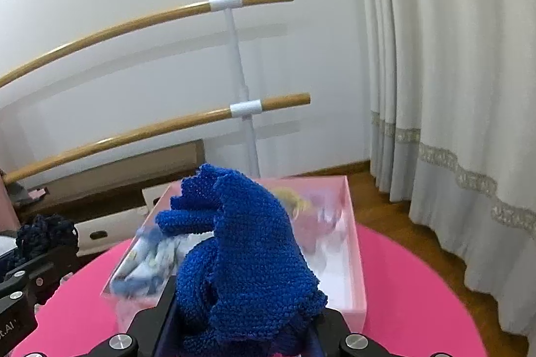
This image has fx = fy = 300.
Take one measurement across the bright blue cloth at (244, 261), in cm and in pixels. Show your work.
Actual size: about 4.3 cm
Opposite edges: (177, 274), (300, 252)
Apparent size = sqrt((300 - 177)^2 + (274 - 252)^2) = 125 px
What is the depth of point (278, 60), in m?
1.41
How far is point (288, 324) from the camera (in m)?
0.09
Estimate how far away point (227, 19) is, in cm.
104.1
